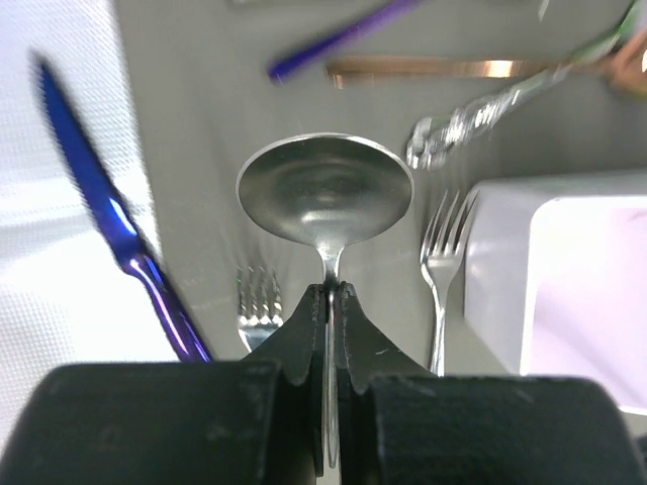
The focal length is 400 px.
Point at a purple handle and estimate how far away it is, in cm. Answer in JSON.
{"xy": [304, 56], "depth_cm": 20.0}
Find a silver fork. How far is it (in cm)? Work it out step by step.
Position in the image: (259, 317)
Edges: (238, 309), (281, 309)
Apparent span = 281 - 238 = 43 px
Actual span ≈ 2.6 cm
Depth = focal length × actual span / apparent span = 400 × 2.6 / 43 = 24.2 cm
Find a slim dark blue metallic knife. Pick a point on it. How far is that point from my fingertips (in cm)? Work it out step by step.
Where the fingertips would meet: at (331, 294), depth ≈ 14.9 cm
Slim dark blue metallic knife: at (131, 252), depth ≈ 21.9 cm
Ahead = object depth - fingertip depth = 21.9 - 14.9 = 7.0 cm
Right of the fingertips ≈ -11.0 cm
Down from the fingertips ≈ -1.4 cm
Straight-line distance = √(ahead² + right² + down²) = √(7.0² + (-11.0)² + (-1.4)²) = 13.1 cm
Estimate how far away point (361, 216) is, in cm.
14.0
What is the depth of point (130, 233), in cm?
21.7
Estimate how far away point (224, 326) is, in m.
0.24
